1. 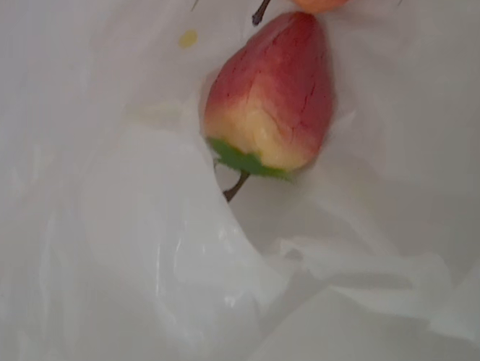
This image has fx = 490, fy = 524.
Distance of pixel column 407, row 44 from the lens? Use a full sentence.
Pixel column 407, row 44 appears at a camera distance of 21.2 cm.
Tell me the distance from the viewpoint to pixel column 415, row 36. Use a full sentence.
Pixel column 415, row 36 has a depth from the camera of 21.0 cm.
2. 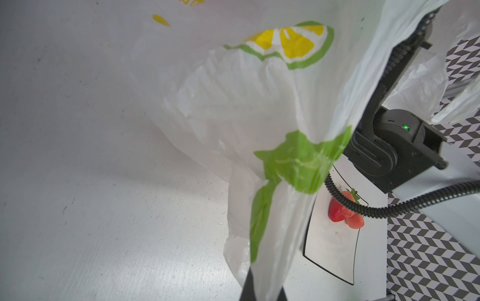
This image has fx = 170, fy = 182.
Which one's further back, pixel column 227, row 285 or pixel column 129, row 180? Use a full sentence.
When pixel column 227, row 285 and pixel column 129, row 180 are compared by camera distance, the farther is pixel column 227, row 285.
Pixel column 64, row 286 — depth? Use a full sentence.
Pixel column 64, row 286 sits 16.8 cm from the camera.
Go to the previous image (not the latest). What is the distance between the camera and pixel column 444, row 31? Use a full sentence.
In camera coordinates, pixel column 444, row 31 has a depth of 20.4 cm.
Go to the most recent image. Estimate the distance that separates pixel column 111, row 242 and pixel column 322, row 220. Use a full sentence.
distance from pixel column 111, row 242 to pixel column 322, row 220 is roughly 40.5 cm
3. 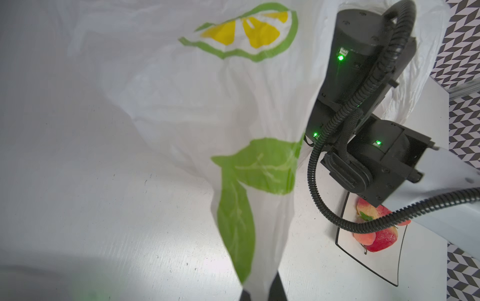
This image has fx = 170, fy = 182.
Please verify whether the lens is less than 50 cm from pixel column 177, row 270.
Yep
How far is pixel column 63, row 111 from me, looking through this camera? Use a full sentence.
In camera coordinates, pixel column 63, row 111 has a depth of 21.5 cm.
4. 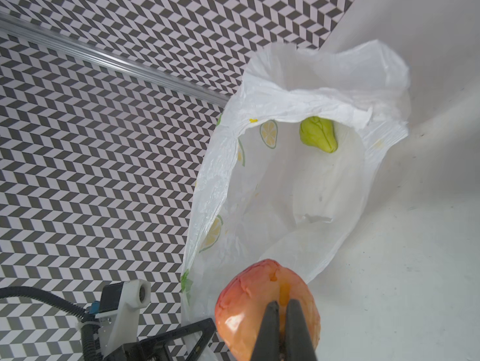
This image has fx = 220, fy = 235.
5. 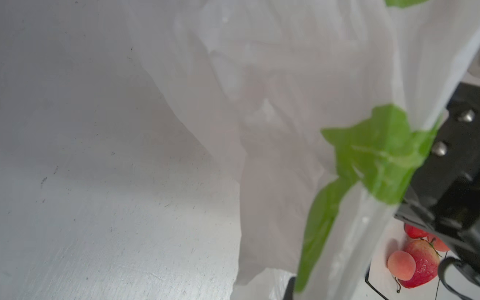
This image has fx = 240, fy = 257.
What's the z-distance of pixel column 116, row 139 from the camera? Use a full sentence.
Pixel column 116, row 139 is at a depth of 22.5 cm.
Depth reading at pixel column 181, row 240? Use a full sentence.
Pixel column 181, row 240 lies at roughly 24.5 cm from the camera.
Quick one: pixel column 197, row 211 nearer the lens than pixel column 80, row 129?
Nope
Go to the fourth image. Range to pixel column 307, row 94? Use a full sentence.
The distance from the camera to pixel column 307, row 94 is 14.7 cm.
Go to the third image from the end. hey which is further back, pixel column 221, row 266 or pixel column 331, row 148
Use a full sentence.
In terms of distance to the camera, between pixel column 221, row 266 and pixel column 331, row 148 the larger belongs to pixel column 221, row 266.
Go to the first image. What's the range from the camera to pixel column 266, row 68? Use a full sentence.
The scene depth at pixel column 266, row 68 is 21.5 cm.
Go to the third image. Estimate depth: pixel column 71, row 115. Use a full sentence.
From where the picture was taken, pixel column 71, row 115 is about 21.7 cm away.
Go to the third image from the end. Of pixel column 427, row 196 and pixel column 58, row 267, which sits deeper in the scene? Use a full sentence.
Of pixel column 427, row 196 and pixel column 58, row 267, the more distant from the viewpoint is pixel column 58, row 267.
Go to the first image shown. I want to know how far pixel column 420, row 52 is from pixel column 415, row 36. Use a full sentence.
The distance of pixel column 420, row 52 from pixel column 415, row 36 is about 0.6 cm.
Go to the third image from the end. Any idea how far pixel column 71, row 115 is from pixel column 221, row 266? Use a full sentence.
The distance from pixel column 71, row 115 to pixel column 221, row 266 is 28.7 cm.
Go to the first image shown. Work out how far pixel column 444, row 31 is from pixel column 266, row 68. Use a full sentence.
The direct distance between pixel column 444, row 31 and pixel column 266, row 68 works out to 6.1 cm.
